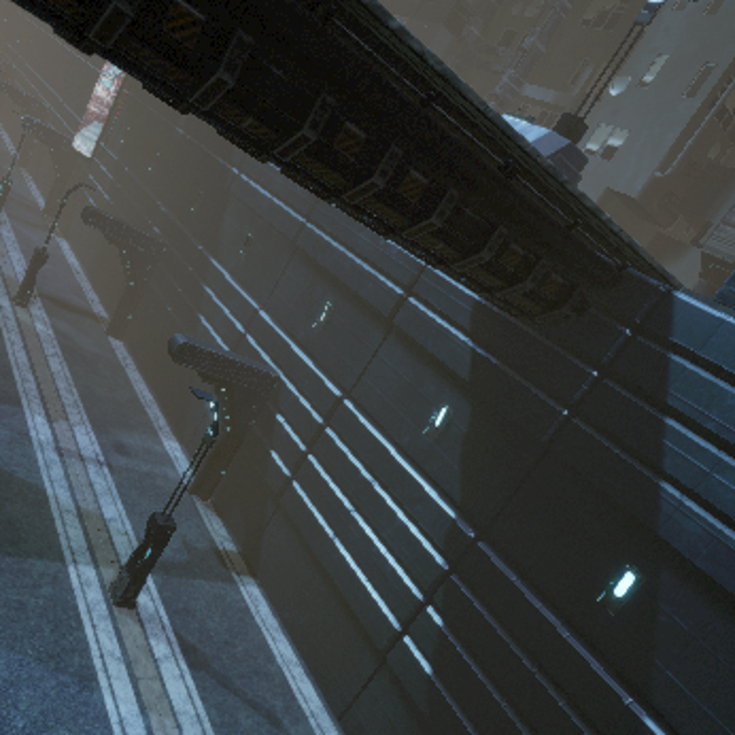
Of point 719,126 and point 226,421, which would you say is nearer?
point 226,421

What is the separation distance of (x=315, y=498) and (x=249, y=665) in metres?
4.76

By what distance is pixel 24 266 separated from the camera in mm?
32374

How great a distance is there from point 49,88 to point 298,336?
145 ft

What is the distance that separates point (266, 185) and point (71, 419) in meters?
10.7

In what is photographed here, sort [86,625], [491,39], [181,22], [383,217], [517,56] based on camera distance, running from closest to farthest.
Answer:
1. [181,22]
2. [383,217]
3. [86,625]
4. [517,56]
5. [491,39]

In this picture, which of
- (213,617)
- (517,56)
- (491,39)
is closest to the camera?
(213,617)

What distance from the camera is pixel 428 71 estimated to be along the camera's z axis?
9657 millimetres

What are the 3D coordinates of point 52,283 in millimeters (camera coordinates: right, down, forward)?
(-15413, -3928, 32424)

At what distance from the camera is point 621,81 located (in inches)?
1255

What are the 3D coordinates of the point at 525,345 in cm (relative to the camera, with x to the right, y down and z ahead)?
(327, -35, 1513)

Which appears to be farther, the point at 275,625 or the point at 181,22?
the point at 275,625

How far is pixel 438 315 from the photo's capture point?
17.5 metres

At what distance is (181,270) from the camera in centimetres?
2813

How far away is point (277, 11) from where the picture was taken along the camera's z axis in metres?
8.44

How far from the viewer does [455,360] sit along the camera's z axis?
53.6 feet

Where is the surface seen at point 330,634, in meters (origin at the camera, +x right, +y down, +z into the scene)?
(-0.99, 6.85, 16.56)

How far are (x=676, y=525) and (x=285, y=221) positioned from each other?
16.0 metres

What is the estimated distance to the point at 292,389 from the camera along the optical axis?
20469 millimetres

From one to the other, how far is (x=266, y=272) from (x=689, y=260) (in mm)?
16650

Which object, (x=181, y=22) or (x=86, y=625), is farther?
(x=86, y=625)

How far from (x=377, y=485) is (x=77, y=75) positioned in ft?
147

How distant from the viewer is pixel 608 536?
1270 centimetres
